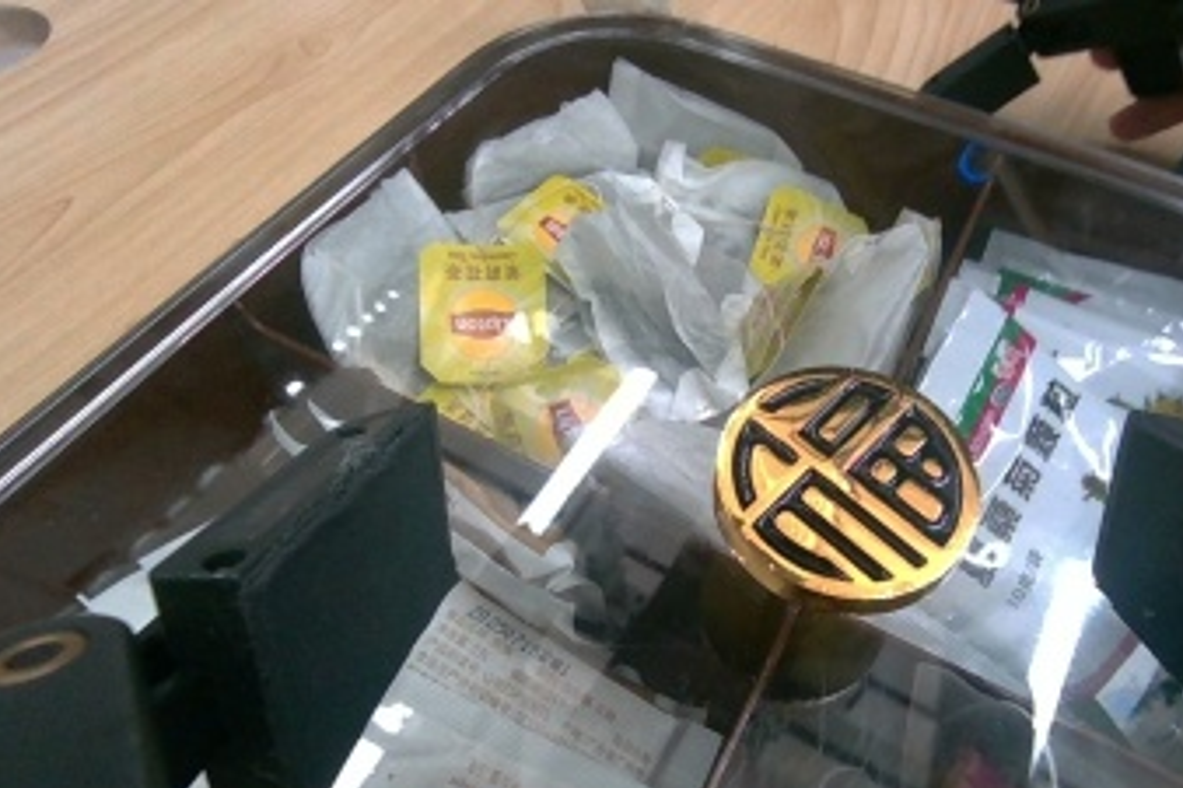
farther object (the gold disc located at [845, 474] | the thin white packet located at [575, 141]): thin white packet
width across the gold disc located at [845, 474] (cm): 3.2
